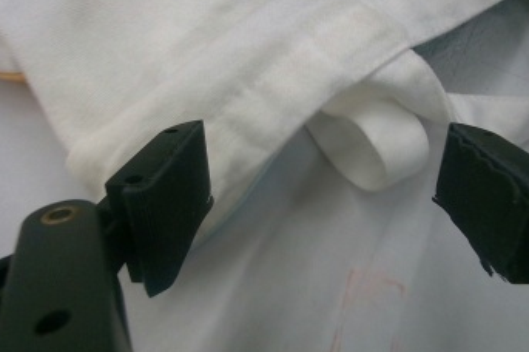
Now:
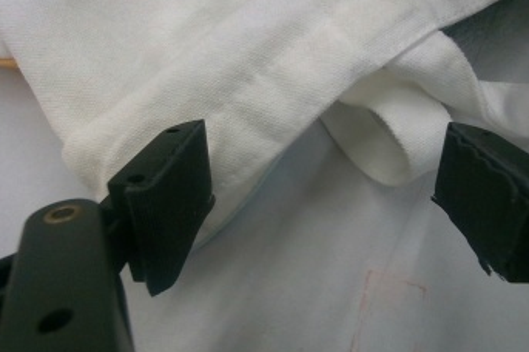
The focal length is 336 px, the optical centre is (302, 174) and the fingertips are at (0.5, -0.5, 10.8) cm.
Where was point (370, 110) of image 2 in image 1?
[350, 121]
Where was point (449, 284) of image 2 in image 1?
[426, 283]
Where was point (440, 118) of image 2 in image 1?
[414, 128]
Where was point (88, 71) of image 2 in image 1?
[92, 86]
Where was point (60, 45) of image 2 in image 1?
[67, 62]
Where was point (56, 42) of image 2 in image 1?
[63, 59]
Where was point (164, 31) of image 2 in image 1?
[162, 49]
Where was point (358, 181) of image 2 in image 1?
[342, 187]
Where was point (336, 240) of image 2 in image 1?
[321, 242]
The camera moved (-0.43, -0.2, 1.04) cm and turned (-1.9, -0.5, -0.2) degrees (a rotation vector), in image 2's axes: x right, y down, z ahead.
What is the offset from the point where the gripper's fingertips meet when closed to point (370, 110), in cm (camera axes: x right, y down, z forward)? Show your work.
In image 1: (350, 121)
Lens distortion: small
With the camera's turn undone = (350, 121) rotated by (1.9, 0.5, 0.2) degrees = (353, 110)
Parallax in x = 353 - 370 = -17 px
Pixels from centre = 353 - 302 = 51 px
Depth = (focal length × move right - pixels from centre × move ahead) / parallax = (336 × (-0.43) - 51 × 1.04) / (-17) = (-144.48 - 53.04) / (-17) = -197.52 / (-17) = 11.6 cm
Right of the camera = (x - centre x) × depth / focal length = (370 - 302) × 11.6 / 336 = 2.3 cm
Down from the camera = (y - centre y) × depth / focal length = (110 - 174) × 11.6 / 336 = -2.2 cm
From the fingertips = (right, down, depth) - fingertips = (2.3, -2.2, 11.6) - (0.5, -0.5, 10.8) = (1.8, -1.7, 0.8) cm
Between the fingers? maybe
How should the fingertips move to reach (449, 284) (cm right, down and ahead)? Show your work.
In image 1: (426, 283)
Lens distortion: small
With the camera's turn undone = (426, 283) rotated by (1.9, 0.5, 0.2) degrees = (428, 272)
Parallax in x = 428 - 449 = -21 px
Pixels from centre = 428 - 302 = 126 px
Depth = (focal length × move right - pixels from centre × move ahead) / parallax = (336 × (-0.43) - 126 × 1.04) / (-21) = (-144.48 - 131.04) / (-21) = -275.52 / (-21) = 13.1 cm
Right of the camera = (x - centre x) × depth / focal length = (449 - 302) × 13.1 / 336 = 5.7 cm
Down from the camera = (y - centre y) × depth / focal length = (284 - 174) × 13.1 / 336 = 4.3 cm
From the fingertips = (right, down, depth) - fingertips = (5.7, 4.3, 13.1) - (0.5, -0.5, 10.8) = (5.2, 4.8, 2.3) cm
Between the fingers? no
